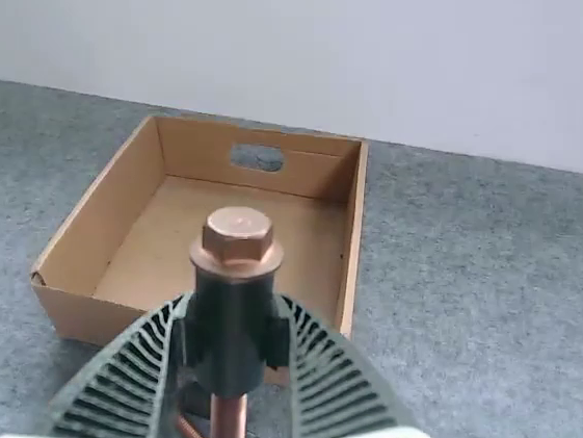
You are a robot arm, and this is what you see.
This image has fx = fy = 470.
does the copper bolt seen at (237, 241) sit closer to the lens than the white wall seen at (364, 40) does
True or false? True
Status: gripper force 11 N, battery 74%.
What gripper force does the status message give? The gripper force is 11 N.
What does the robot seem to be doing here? It seems to be holding a part in its gripper near an open container, perhaps to drop it in.
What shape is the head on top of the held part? The head is hexagonal.
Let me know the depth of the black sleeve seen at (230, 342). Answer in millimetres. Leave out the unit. 110
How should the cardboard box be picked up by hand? By the cut-out handle, gently.
